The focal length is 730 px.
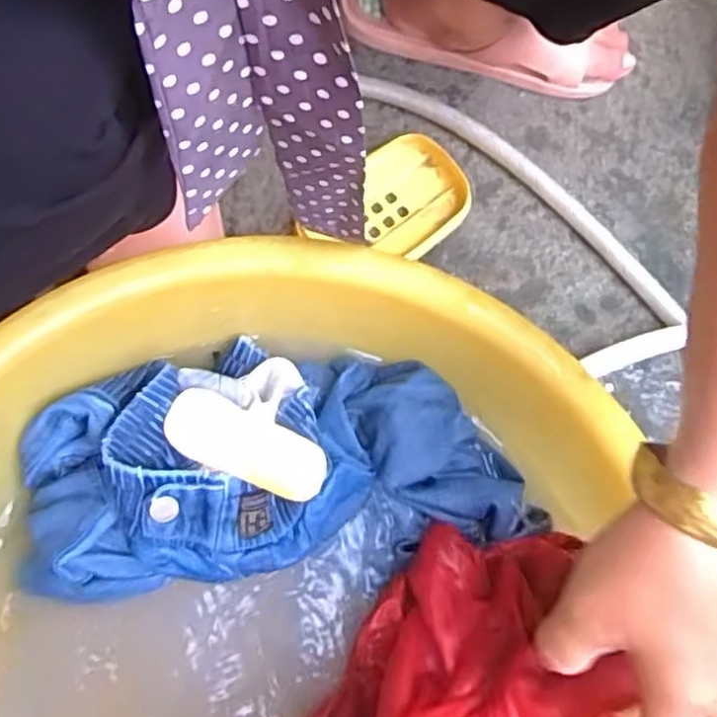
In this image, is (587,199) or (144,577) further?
(587,199)

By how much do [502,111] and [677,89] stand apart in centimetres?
17.9

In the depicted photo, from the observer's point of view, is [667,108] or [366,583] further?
[667,108]

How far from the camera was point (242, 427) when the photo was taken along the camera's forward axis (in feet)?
1.438

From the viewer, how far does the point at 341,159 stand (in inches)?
11.34

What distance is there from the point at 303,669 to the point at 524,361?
0.760ft

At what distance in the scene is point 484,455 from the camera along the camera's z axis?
1.593 feet

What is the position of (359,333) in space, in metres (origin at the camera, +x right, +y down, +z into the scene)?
(0.001, -0.017, 0.482)

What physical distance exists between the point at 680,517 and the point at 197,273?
0.289m

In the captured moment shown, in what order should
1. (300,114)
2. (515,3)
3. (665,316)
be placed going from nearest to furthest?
(300,114) → (515,3) → (665,316)

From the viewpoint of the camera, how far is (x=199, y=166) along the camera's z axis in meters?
0.270

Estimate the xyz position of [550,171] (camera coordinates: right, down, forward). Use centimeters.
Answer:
(17.0, -16.6, 64.0)

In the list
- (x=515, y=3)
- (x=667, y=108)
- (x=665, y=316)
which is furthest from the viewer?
(x=667, y=108)

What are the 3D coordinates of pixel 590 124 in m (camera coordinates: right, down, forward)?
(0.213, -0.215, 0.662)

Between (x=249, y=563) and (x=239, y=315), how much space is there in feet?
0.506

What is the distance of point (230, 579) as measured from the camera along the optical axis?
1.521 feet

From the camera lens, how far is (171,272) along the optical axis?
0.429m

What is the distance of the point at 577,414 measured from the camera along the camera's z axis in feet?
1.381

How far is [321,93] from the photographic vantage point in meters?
0.245

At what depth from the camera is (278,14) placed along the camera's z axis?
21.1 centimetres

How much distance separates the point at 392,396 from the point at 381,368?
4.1 centimetres

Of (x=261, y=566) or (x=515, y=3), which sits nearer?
(x=261, y=566)

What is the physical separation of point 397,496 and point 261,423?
99 millimetres
